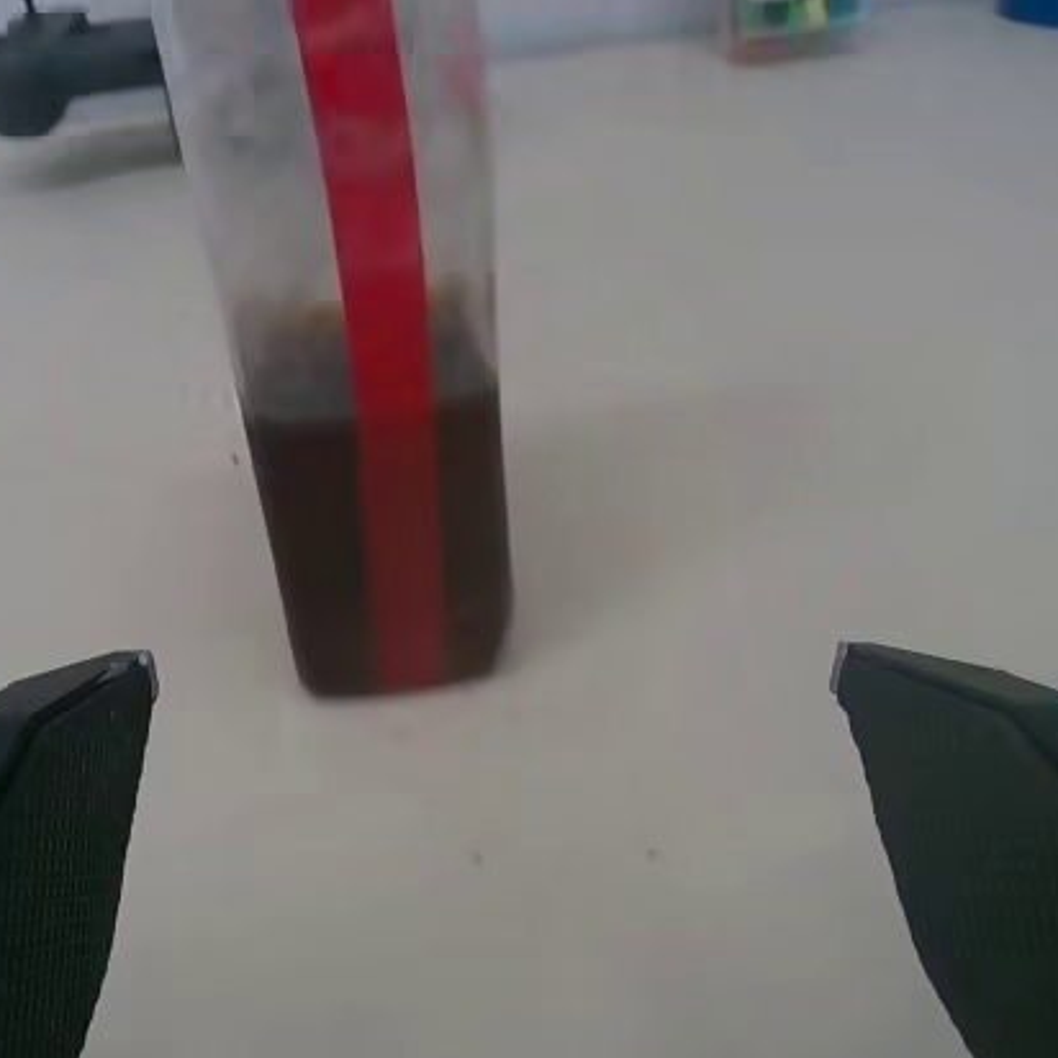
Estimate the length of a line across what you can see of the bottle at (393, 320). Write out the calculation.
Physical size ≈ 4.1 cm
Endpoints: (233, 336), (494, 310)
Size in pixels = sqrt((494 - 233)^2 + (336 - 310)^2) = 262 px
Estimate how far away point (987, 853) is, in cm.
7.7
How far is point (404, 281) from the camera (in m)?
0.153
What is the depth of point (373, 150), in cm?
14.2
